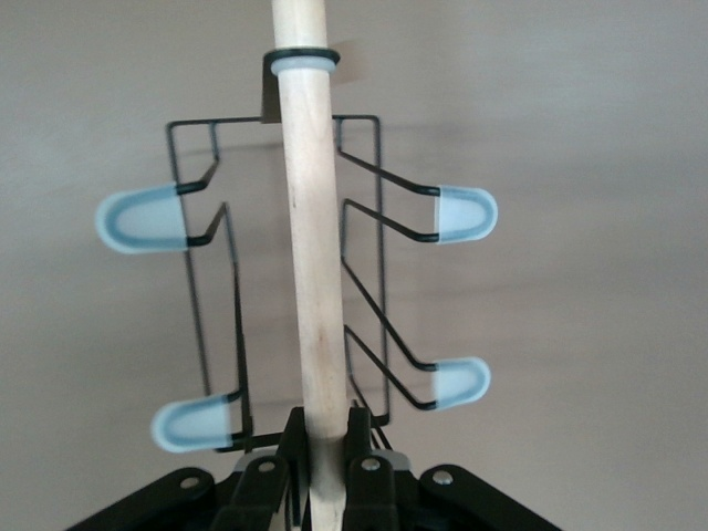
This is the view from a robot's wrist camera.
What's the additional depth of the spot at pixel (30,420) compared with the wooden rod near (313,278)? No need to be exact. Tell me briefly.
Close to 11 inches.
For this image, determine the depth of the spot at pixel (666,123). No need to be exact. Tell me briefly.
About 14 inches from the camera.
Determine whether the spot at pixel (456,413) is located at a distance greater than 40 inches from the camera.
nope
Of the spot at pixel (416,415) and the spot at pixel (174,27), which sits deeper in the scene? Answer in a sentence.
The spot at pixel (416,415) is deeper.
